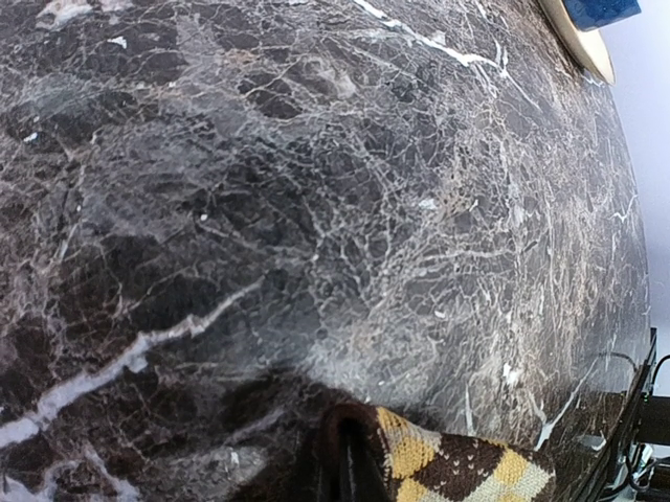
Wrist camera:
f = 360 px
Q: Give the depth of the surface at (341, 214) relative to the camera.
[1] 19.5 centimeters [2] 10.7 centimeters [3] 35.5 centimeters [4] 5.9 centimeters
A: [2] 10.7 centimeters
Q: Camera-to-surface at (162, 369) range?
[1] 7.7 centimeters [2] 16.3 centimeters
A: [1] 7.7 centimeters
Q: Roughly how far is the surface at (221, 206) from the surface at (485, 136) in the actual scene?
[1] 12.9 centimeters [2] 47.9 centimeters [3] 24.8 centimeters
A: [1] 12.9 centimeters
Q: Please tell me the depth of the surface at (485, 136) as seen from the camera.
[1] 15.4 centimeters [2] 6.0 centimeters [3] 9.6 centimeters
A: [1] 15.4 centimeters
